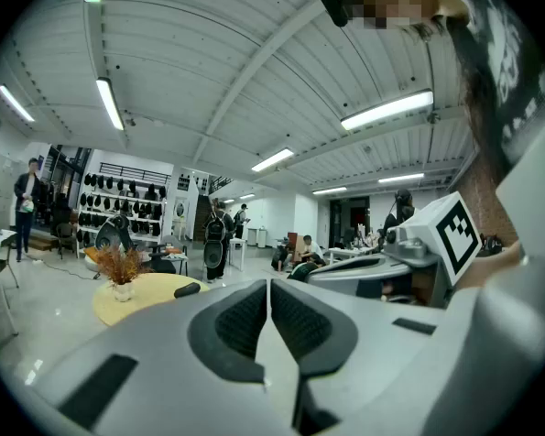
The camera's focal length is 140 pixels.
Answer this for the image: the spot at pixel (309, 178) closer to the camera than the spot at pixel (350, 132)?
No.
checking depth order, the spot at pixel (233, 125) or the spot at pixel (170, 227) nearer the camera?
The spot at pixel (233, 125).
The spot at pixel (272, 106) closer than the spot at pixel (166, 127)?
Yes.
Not the pixel distance, the real one: how far is the spot at pixel (309, 178) from the spot at pixel (252, 180)? A rough figure will do.
Approximately 1.9 metres.
Find the depth of the spot at pixel (252, 180). A rough figure will do.
Approximately 4.3 metres.
